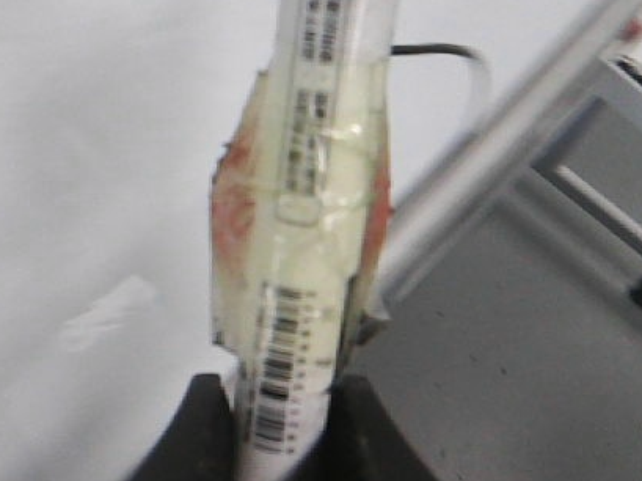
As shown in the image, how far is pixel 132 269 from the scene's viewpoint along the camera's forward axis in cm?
19.1

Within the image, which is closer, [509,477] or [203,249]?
[203,249]

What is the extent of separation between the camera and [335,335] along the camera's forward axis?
0.335ft

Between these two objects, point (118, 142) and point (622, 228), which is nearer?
point (118, 142)

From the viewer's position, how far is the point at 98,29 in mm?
163

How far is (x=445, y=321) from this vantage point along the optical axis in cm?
112.0

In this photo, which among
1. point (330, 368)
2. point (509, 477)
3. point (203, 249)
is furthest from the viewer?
point (509, 477)

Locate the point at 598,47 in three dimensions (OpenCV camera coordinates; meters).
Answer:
(0.103, -0.072, 0.294)

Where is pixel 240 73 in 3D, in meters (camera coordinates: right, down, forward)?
(-0.020, -0.042, 0.192)

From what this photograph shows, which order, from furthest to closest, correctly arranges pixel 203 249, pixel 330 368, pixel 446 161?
pixel 446 161, pixel 203 249, pixel 330 368

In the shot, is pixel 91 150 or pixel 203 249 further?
pixel 203 249

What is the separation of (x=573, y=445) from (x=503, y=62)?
920mm

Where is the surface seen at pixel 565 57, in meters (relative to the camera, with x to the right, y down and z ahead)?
(0.088, -0.066, 0.283)

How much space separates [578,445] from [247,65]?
39.60 inches

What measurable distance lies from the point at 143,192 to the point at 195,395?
9.1 cm

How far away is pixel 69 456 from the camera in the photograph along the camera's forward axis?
19.9 centimetres

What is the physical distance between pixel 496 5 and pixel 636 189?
3.522ft

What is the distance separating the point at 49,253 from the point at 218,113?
0.175 feet

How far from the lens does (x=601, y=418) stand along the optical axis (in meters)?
1.095

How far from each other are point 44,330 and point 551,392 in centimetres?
101.4

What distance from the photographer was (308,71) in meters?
0.091

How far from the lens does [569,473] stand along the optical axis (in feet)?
3.475

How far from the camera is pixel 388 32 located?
9.2 centimetres
